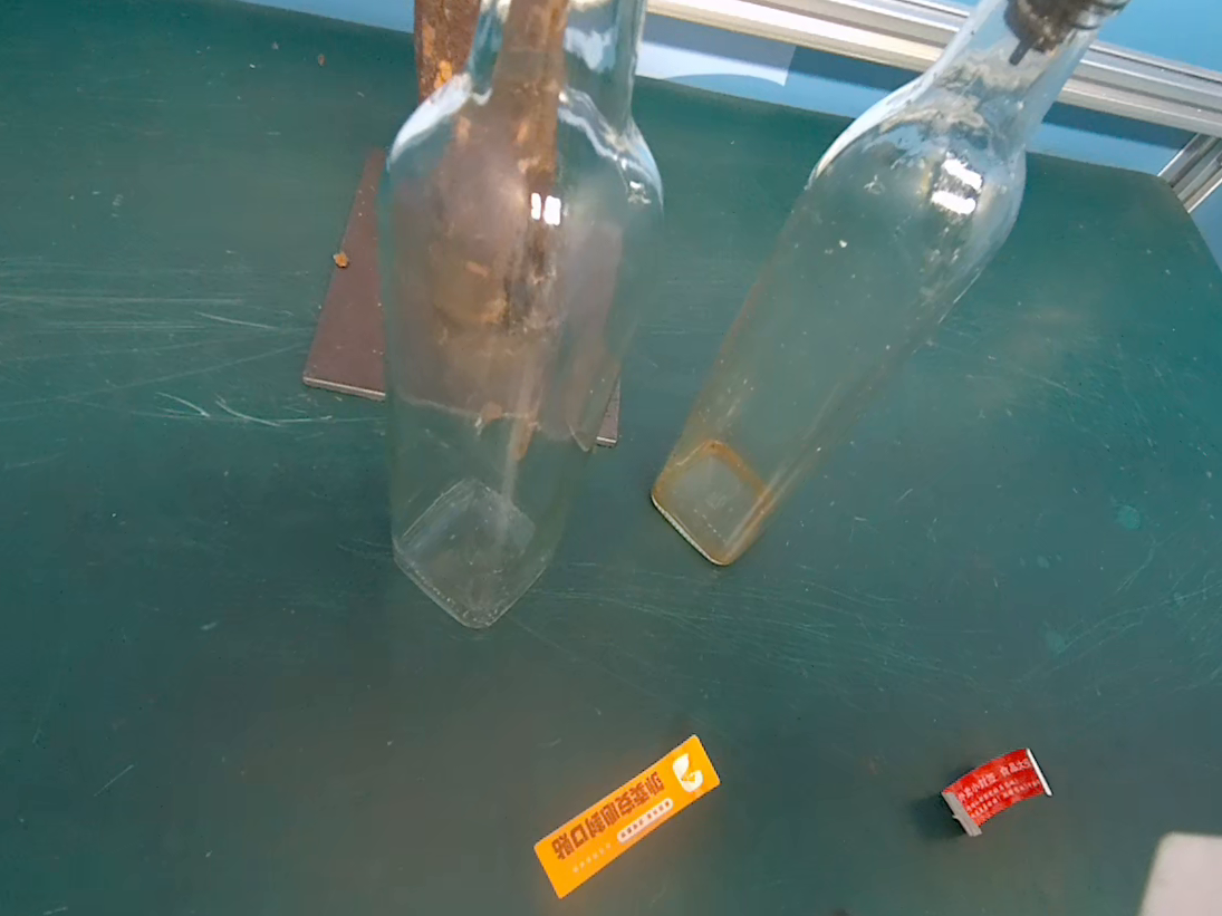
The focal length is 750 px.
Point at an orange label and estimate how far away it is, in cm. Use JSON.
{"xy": [677, 780], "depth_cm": 30.5}
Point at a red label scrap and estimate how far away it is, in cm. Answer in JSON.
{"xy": [1004, 780], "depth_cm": 34.4}
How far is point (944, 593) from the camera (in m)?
0.391
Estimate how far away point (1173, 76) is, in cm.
55.1
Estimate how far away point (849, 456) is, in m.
0.409
